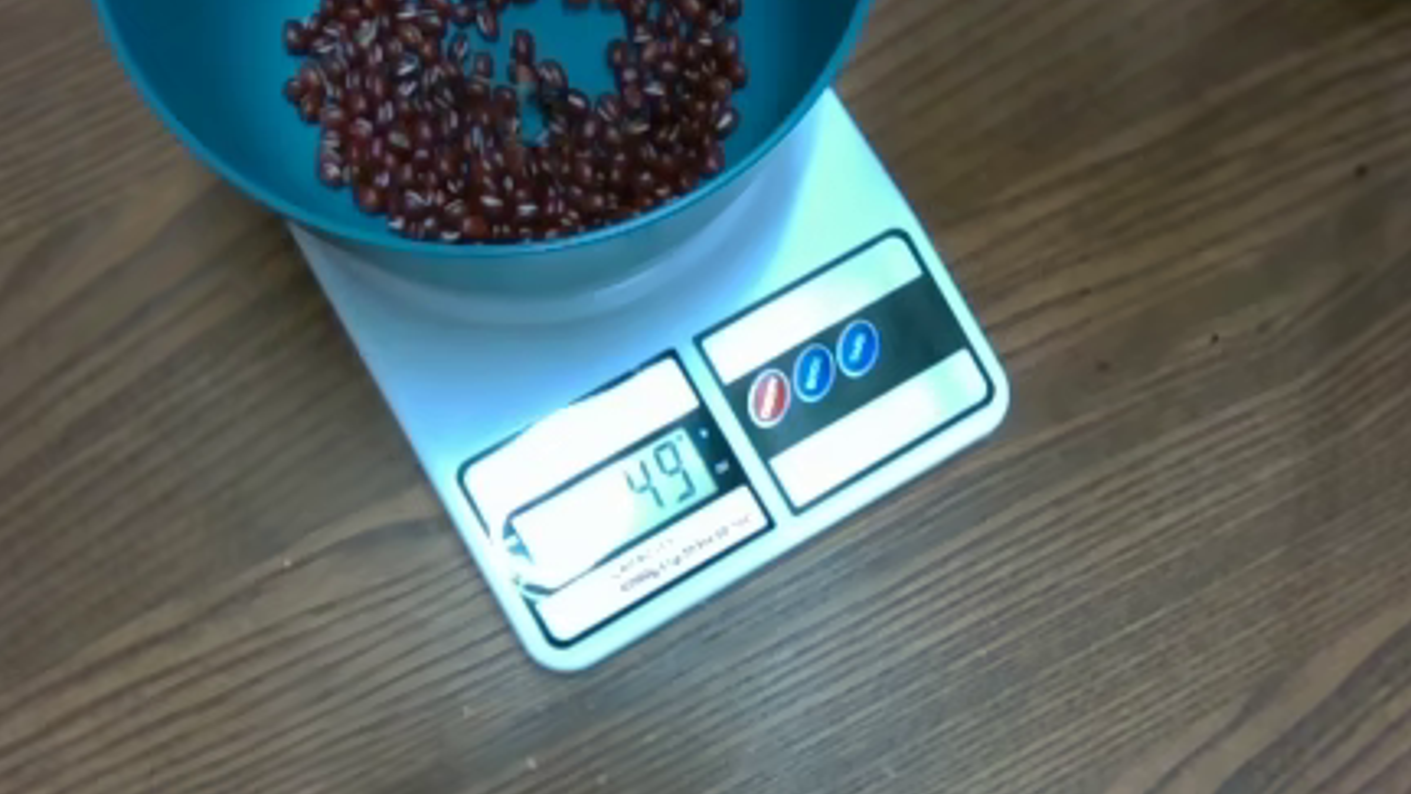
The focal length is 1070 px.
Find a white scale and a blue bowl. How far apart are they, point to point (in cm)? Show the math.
White scale: pixel (723, 429), depth ≈ 28.9 cm
Blue bowl: pixel (475, 86), depth ≈ 27.5 cm
Gap in the image plane ≈ 11.0 cm
Depth gap = 28.9 − 27.5 = 1.4 cm
Total distance = √(gap in the image plane² + depth gap²) = √(11.0² + 1.4²) = 11.1 cm
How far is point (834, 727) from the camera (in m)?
0.29
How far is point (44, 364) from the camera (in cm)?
30.4
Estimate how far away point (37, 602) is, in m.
0.29
